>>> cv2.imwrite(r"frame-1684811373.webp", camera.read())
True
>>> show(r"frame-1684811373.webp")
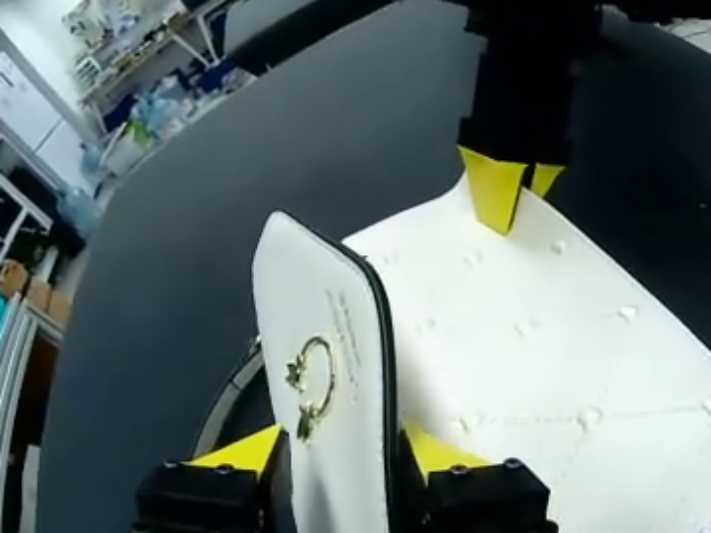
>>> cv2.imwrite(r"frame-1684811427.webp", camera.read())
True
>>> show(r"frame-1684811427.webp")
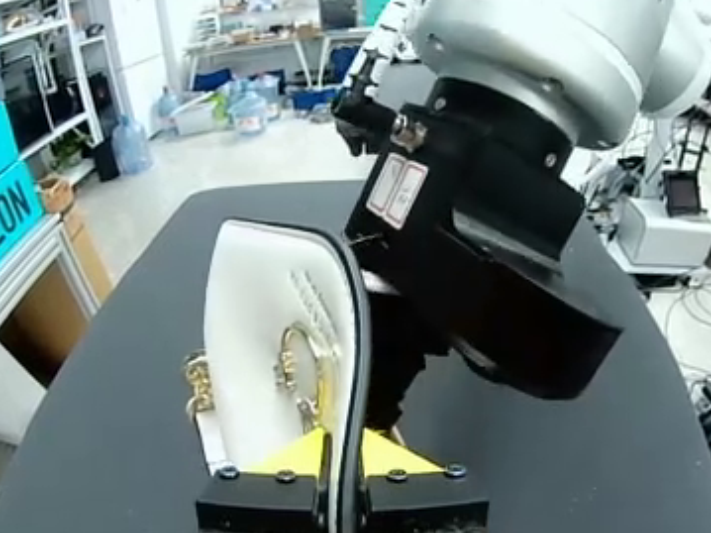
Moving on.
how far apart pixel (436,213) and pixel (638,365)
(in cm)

approx. 37.7 centimetres

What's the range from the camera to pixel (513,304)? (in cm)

approx. 11.2 centimetres

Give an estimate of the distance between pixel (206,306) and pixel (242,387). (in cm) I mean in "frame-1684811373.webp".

approx. 9.5 centimetres

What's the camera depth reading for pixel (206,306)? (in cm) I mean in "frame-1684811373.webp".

approx. 30.7 centimetres

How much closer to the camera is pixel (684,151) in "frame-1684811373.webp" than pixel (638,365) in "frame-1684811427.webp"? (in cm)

17.0 centimetres

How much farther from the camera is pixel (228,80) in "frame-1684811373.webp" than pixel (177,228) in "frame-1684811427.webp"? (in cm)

281.2 centimetres

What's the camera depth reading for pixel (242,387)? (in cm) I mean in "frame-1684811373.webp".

approx. 23.6 centimetres

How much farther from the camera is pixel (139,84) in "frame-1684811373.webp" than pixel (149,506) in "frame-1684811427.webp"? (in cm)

363.4 centimetres

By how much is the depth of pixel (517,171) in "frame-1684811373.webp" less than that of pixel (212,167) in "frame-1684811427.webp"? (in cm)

291.1 centimetres

